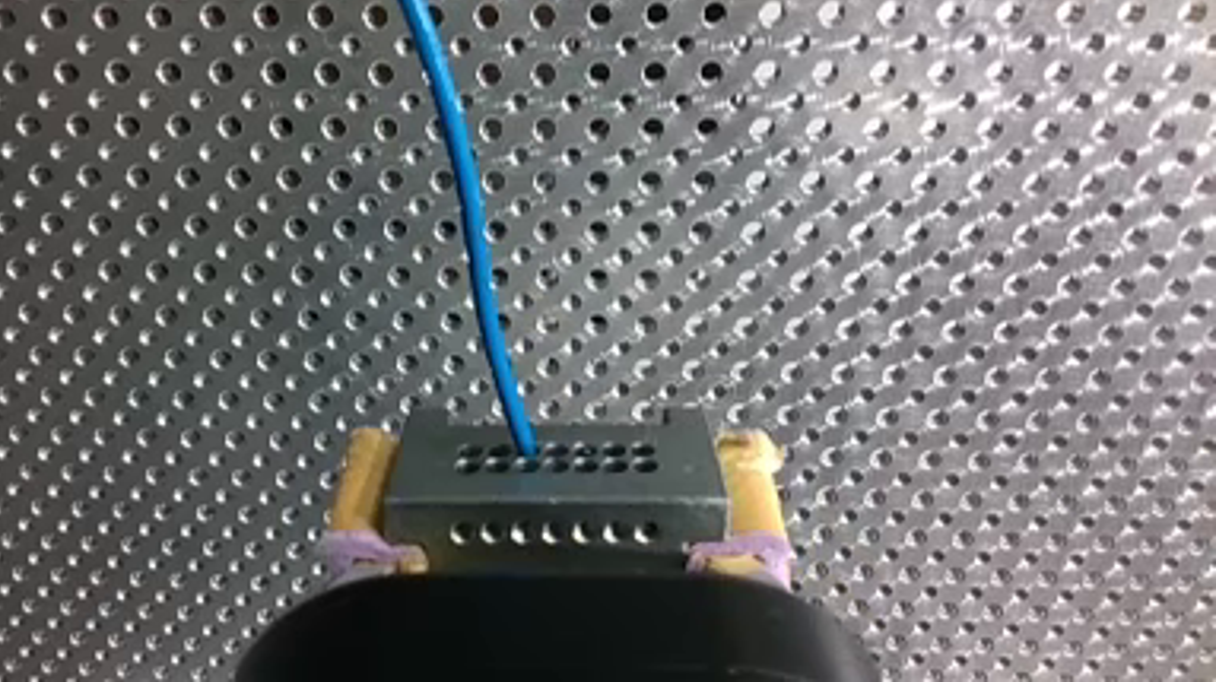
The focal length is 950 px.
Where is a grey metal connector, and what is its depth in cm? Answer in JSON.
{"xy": [550, 483], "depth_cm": 11.2}
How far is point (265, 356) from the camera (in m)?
0.409
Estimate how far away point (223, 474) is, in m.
0.432
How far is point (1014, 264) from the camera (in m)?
0.364
